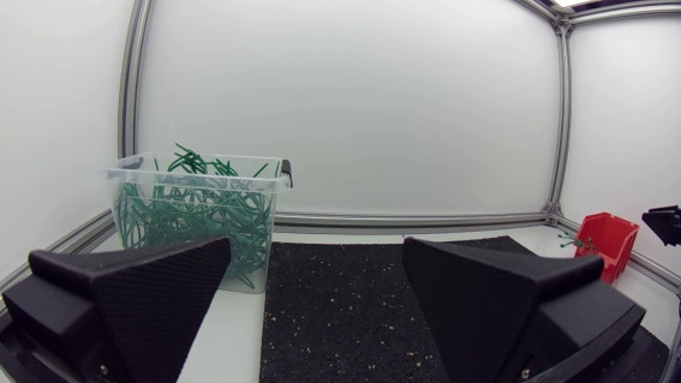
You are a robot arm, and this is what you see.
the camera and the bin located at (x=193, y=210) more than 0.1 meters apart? Yes.
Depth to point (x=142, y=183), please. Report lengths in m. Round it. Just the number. 0.27
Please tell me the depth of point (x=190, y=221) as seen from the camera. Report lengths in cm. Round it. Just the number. 31
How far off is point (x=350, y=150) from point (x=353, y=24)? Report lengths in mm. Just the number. 303
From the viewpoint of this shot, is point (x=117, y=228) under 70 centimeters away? Yes.
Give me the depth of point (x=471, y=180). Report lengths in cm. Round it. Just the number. 72
